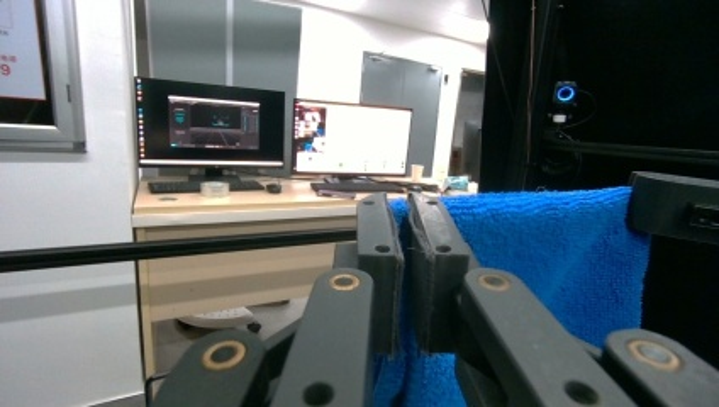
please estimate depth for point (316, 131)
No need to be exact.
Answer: 176 cm
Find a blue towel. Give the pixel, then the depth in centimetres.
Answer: (543, 255), 15 cm
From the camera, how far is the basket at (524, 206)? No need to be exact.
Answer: No basket in this image
